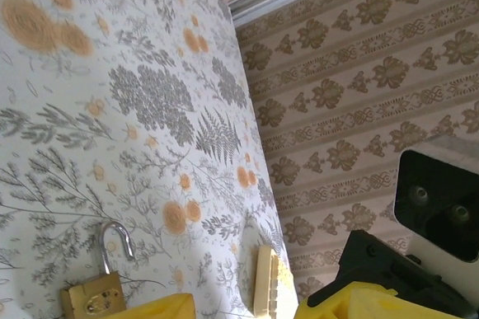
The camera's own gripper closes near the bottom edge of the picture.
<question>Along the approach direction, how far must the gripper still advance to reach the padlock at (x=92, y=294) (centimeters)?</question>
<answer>About 10.9 centimeters.</answer>
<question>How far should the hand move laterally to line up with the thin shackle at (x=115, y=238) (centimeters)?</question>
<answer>Left 13.9 centimeters.</answer>
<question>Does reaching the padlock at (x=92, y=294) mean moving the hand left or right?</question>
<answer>Left.</answer>
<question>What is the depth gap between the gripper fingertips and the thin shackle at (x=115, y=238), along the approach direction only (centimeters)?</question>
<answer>About 17.1 centimeters.</answer>
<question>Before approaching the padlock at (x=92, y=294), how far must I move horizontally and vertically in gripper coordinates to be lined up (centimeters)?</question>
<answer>Left 13.2 centimeters and down 10.2 centimeters.</answer>
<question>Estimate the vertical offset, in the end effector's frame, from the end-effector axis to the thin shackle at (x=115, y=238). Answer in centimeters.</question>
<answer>Down 9.5 centimeters.</answer>
